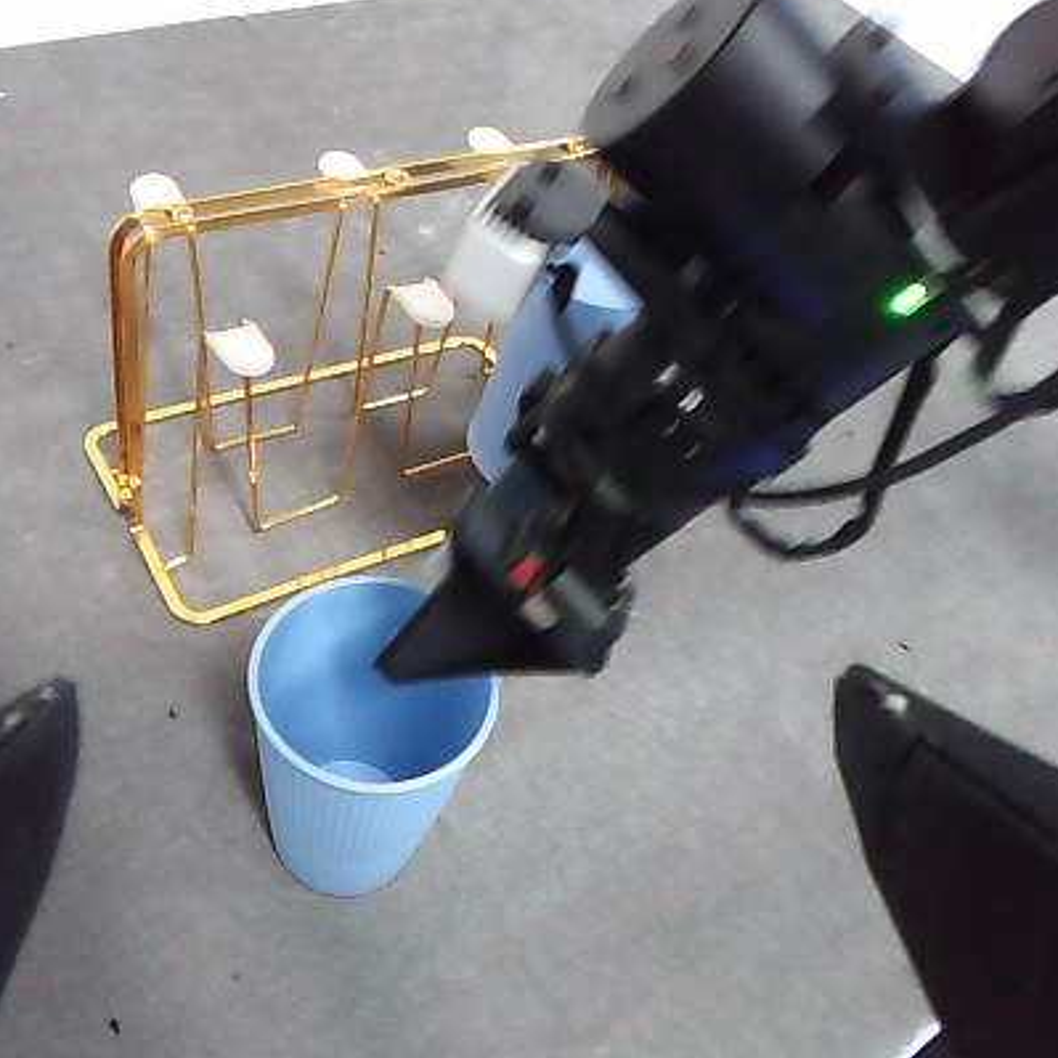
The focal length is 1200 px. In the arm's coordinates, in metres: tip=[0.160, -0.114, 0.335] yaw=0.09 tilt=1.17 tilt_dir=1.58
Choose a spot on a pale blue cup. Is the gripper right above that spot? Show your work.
Pale blue cup: pixel (367, 751)
Spot straight below the gripper: below the picture
Offset right in the picture ≈ 0.014 m
Offset up in the picture ≈ 0.189 m
Picture right, in the arm's axes = (cos(yaw), sin(yaw)) = (cos(0.09), sin(0.09)) = (0.996, 0.090)
Picture up, in the arm's axes = (-sin(yaw), cos(yaw)) = (-0.090, 0.996)
Move = offset right * picture right + offset up * picture up = 0.014 * (0.996, 0.090) + 0.189 * (-0.090, 0.996) = (-0.003, 0.190) m
Target = tip + move = (0.160, -0.114) + (-0.003, 0.190) = (0.157, 0.076) m
Length of the move = sqrt((-0.003)^2 + 0.190^2) = 0.190 m
Lined up (within 0.02 m)? 0.190 >= 0.02, so no
